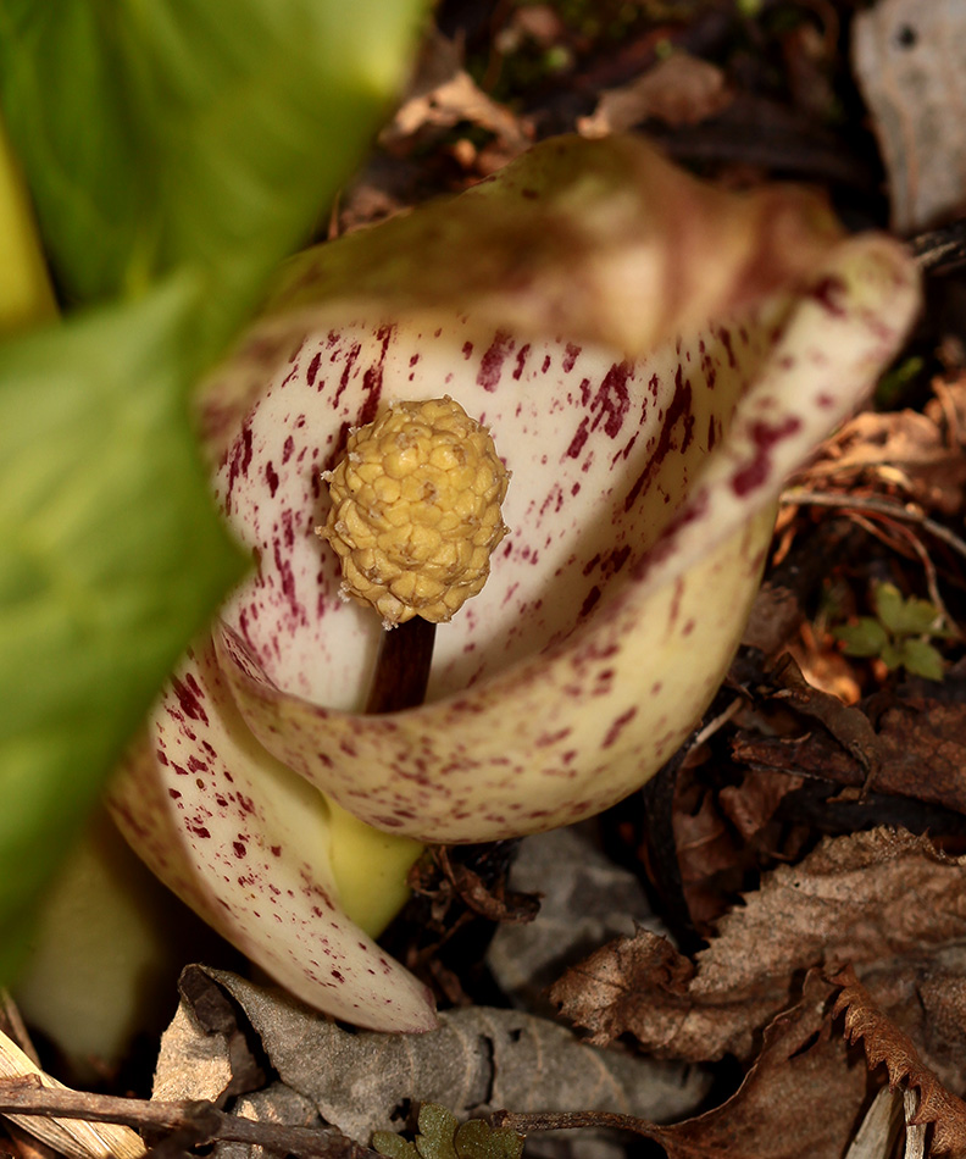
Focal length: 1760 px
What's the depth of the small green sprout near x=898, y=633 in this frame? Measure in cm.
approximately 25.5 centimetres
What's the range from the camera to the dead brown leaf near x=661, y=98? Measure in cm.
approximately 31.1 centimetres
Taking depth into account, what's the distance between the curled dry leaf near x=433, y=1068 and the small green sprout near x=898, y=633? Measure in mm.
approximately 94 millimetres
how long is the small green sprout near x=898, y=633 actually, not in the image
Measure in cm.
approximately 1.8 centimetres
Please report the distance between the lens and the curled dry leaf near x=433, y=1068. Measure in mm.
approximately 213 millimetres
